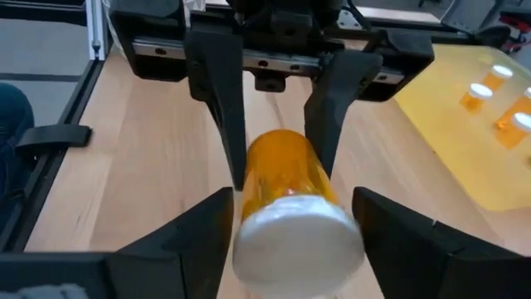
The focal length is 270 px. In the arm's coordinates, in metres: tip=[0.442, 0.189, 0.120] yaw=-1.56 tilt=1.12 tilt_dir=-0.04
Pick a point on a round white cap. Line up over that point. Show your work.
Round white cap: at (299, 252)
Spot straight below the gripper: (292, 196)
Gap right in the image ≈ 0.000 m
Gap up in the image ≈ -0.026 m
Image right, in the arm's axes = (cos(yaw), sin(yaw)) = (cos(-1.56), sin(-1.56)) = (0.011, -1.000)
Image up, in the arm's axes = (-sin(yaw), cos(yaw)) = (1.000, 0.011)
Move = gap right · image right + gap up · image up = 0.000 · (0.011, -1.000) + (-0.026) · (1.000, 0.011) = (-0.026, 0.000) m
Goal = tip + move = (0.442, 0.189) + (-0.026, 0.000) = (0.416, 0.189) m
Length of the move = √((-0.026)² + 0.000²) = 0.026 m
Already lined up (within 0.02 m)? 0.026 ≥ 0.02, so no
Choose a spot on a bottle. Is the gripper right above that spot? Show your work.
Bottle: at (478, 95)
Spot straight below the gripper: (292, 196)
Gap right in the image ≈ 0.263 m
Gap up in the image ≈ 0.219 m
Image right, in the arm's axes = (cos(yaw), sin(yaw)) = (cos(-1.56), sin(-1.56)) = (0.011, -1.000)
Image up, in the arm's axes = (-sin(yaw), cos(yaw)) = (1.000, 0.011)
Move = gap right · image right + gap up · image up = 0.263 · (0.011, -1.000) + 0.219 · (1.000, 0.011) = (0.222, -0.261) m
Goal = tip + move = (0.442, 0.189) + (0.222, -0.261) = (0.664, -0.072) m
Length of the move = √(0.222² + (-0.261)²) = 0.343 m
Lined up (within 0.02 m)? 0.343 ≥ 0.02, so no
